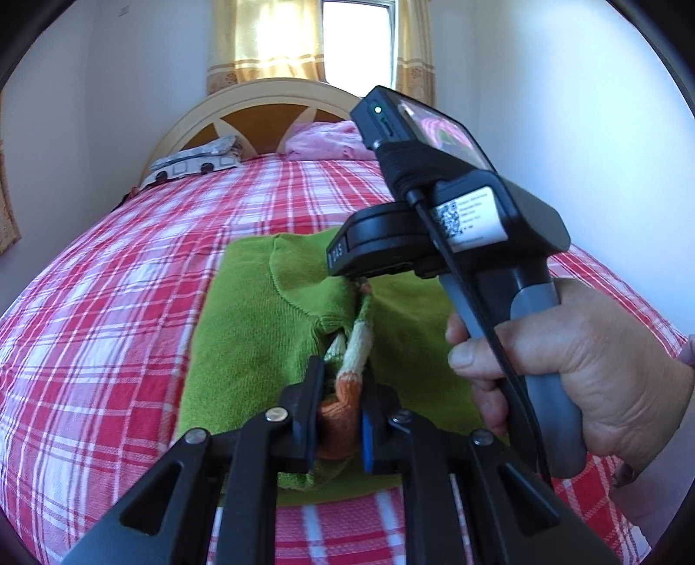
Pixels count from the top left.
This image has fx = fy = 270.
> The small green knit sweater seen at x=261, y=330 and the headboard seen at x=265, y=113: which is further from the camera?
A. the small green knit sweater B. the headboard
B
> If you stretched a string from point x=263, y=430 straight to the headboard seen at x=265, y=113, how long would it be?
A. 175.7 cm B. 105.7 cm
A
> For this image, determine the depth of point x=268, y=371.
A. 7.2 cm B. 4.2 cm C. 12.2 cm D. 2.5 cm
C
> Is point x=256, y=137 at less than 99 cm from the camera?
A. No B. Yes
A
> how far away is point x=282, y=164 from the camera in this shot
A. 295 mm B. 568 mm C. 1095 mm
C
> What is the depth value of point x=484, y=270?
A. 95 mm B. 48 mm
A
